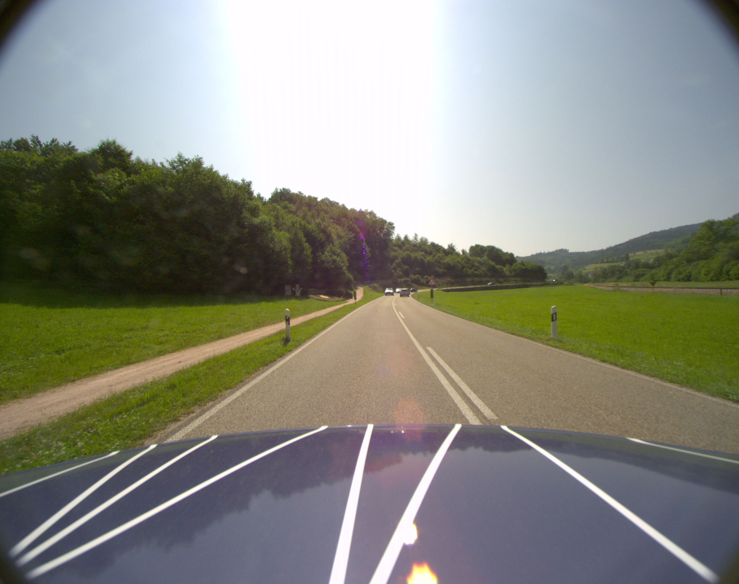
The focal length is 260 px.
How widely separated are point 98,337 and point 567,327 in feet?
63.6

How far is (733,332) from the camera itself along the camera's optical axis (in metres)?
9.58

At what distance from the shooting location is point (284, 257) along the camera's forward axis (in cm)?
3527

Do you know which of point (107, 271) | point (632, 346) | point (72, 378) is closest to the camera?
point (72, 378)

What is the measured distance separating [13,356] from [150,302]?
17441 millimetres

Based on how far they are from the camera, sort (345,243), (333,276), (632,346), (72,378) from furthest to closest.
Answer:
1. (345,243)
2. (333,276)
3. (632,346)
4. (72,378)

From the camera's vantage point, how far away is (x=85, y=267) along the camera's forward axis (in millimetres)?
26457

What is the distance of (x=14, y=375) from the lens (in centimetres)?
559

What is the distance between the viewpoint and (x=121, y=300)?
68.7 feet

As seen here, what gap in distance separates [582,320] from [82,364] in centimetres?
2117

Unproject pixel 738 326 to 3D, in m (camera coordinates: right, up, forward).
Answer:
(15.28, -1.33, 10.80)

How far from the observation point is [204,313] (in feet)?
56.4

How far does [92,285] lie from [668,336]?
40749 mm

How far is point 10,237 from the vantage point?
26824 mm

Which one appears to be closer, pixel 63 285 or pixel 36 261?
pixel 63 285

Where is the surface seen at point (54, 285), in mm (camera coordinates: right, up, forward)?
(-25959, 812, 21271)

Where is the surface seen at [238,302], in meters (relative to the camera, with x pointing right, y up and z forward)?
(-13.44, -0.73, 26.30)

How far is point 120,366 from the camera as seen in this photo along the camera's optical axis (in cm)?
635

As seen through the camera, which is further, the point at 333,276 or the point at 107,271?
the point at 333,276

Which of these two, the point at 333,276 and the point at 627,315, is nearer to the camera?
the point at 627,315

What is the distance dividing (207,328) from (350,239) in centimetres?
6732

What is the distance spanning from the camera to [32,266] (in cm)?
2566

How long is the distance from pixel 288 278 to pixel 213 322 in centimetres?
2488
